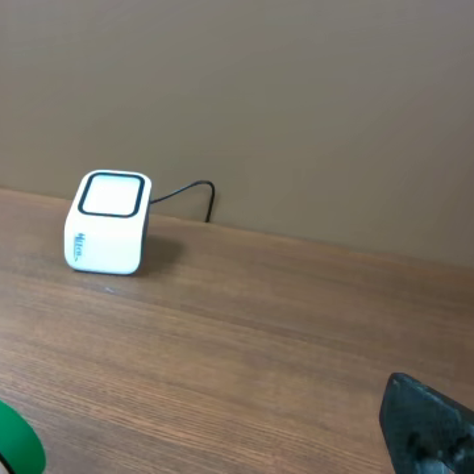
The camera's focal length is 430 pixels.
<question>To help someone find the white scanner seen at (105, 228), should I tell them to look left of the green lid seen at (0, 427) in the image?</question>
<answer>no</answer>
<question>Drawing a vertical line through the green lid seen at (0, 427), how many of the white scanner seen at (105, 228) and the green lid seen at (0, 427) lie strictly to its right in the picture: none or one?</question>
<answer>one</answer>
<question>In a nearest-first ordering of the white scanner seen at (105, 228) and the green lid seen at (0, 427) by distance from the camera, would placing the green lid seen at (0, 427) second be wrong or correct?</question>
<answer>wrong</answer>
